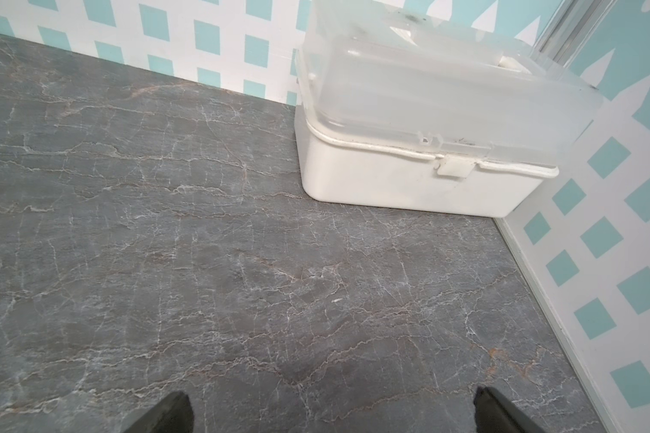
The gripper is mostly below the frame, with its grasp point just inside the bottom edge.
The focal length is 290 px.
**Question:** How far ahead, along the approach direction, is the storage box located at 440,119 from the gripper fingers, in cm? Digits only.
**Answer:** 19.6

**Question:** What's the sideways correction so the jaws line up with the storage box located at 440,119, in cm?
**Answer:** right by 8.9

